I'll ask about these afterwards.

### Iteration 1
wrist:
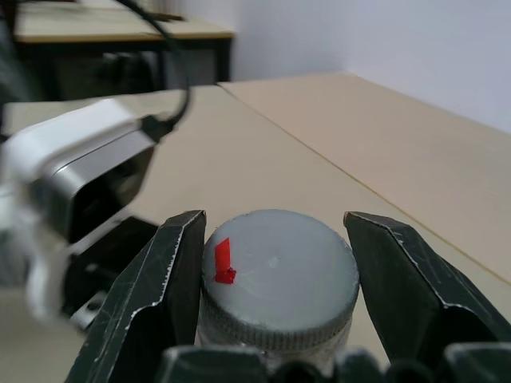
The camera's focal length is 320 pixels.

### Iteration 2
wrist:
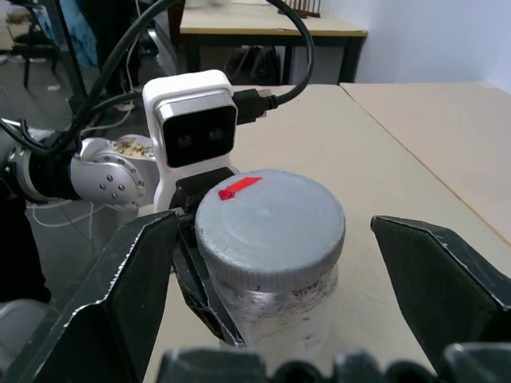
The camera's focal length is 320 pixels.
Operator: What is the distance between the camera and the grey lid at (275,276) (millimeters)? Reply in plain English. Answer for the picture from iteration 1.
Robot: Around 83 millimetres.
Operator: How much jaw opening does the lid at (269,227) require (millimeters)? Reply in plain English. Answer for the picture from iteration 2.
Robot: I'd put it at 49 millimetres.
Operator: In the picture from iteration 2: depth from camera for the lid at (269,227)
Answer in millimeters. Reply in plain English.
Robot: Estimated at 104 millimetres.
